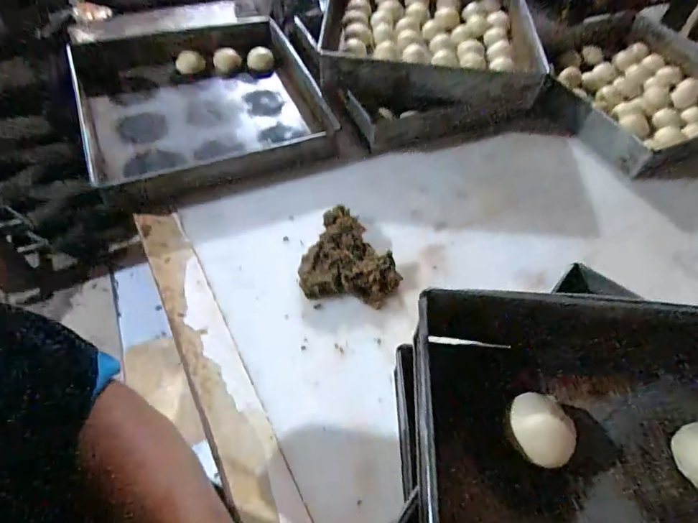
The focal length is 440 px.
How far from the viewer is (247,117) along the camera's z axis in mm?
883

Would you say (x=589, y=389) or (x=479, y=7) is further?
(x=479, y=7)

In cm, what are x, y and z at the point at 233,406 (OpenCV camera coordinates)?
(-14.5, 18.2, 54.8)

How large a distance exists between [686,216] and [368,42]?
0.709 meters

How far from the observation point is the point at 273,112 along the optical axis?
90.4 centimetres

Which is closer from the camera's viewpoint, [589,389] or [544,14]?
[589,389]

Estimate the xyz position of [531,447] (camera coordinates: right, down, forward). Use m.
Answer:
(0.129, 0.132, 0.311)

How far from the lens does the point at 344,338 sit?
604 mm

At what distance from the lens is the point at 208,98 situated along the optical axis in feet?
2.979

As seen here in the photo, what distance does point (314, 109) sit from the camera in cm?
109.1

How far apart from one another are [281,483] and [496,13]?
41.12 inches

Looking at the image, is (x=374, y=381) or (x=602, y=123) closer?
(x=374, y=381)

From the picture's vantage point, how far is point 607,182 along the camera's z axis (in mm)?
793

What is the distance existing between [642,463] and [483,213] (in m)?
0.536

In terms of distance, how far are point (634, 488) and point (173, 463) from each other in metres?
0.329

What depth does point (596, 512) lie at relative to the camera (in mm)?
311

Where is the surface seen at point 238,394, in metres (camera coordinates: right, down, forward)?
(-0.140, 0.168, 0.555)

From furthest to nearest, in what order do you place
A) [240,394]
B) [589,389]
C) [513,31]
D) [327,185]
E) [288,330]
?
[513,31] > [327,185] > [288,330] > [240,394] > [589,389]

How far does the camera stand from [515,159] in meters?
0.791

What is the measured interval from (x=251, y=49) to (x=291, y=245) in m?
0.535

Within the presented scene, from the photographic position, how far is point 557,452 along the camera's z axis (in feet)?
1.021

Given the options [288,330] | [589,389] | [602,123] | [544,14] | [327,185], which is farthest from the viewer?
[544,14]

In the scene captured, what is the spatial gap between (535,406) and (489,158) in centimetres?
57.7
